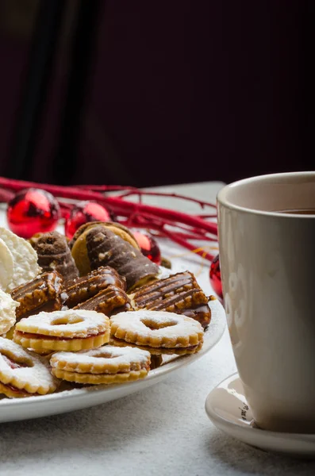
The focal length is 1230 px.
| the cookie with round hole at x=63, y=331 measured length | 1.6 inches |
| true width of the red christmas bauble at x=32, y=213 | 1.2 inches |
| physical length of the powdered sugar cookie at x=101, y=365 | 1.6 inches |
| nearer item, the cookie with round hole at x=63, y=331 vs the red christmas bauble at x=32, y=213 | The cookie with round hole |
| the chocolate-dipped cookie at x=119, y=257 depth estimate | 26.9 inches |
| the chocolate coated pastry at x=174, y=297-the powdered sugar cookie at x=101, y=365 closer to camera | The powdered sugar cookie |
